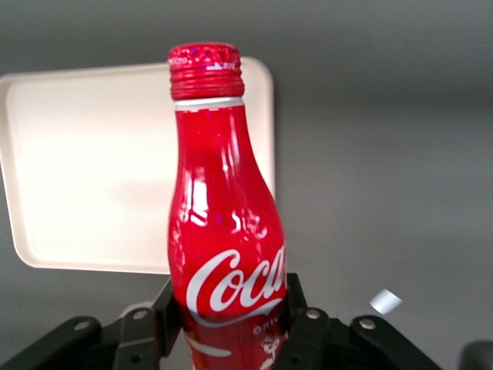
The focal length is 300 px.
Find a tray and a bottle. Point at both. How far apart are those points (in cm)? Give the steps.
Tray: pixel (85, 170), depth ≈ 38.2 cm
Bottle: pixel (224, 223), depth ≈ 10.1 cm
Offset across the image ≈ 20.7 cm
Depth offset = 38.2 - 10.1 = 28.1 cm
Straight-line distance = √(offset across the image² + depth offset²) = √(20.7² + 28.1²) = 34.9 cm
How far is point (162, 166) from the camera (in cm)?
36.6
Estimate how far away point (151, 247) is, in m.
0.38
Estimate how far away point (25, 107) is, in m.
0.38
